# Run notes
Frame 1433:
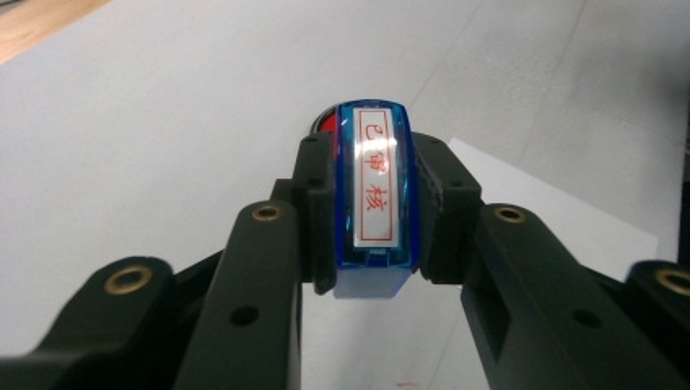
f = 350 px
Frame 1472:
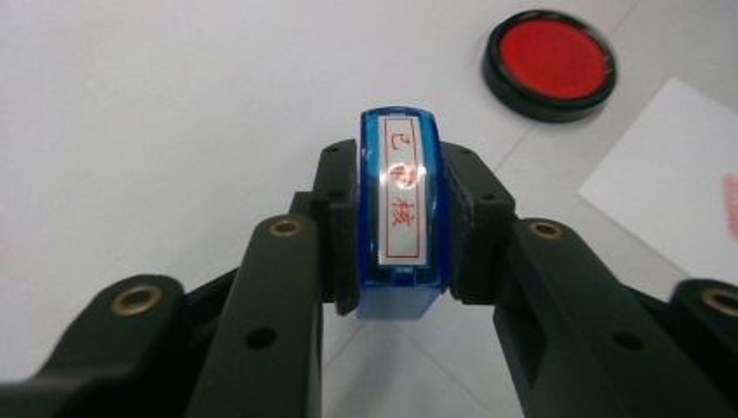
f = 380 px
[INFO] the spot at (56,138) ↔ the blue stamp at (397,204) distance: 0.184 m
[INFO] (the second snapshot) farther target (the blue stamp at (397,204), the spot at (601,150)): the spot at (601,150)
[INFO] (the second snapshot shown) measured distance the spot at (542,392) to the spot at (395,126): 0.066 m
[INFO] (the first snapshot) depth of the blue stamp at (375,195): 0.089 m
